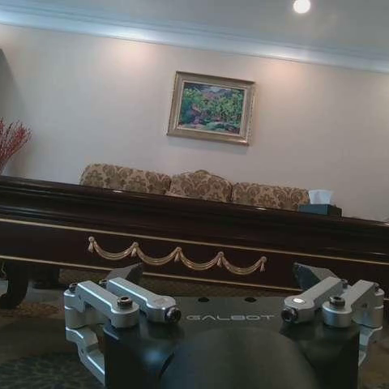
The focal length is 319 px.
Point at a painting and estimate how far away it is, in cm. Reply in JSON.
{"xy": [212, 108], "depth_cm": 309.9}
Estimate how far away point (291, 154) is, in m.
3.074
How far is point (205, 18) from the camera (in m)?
3.058
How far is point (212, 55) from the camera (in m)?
3.188
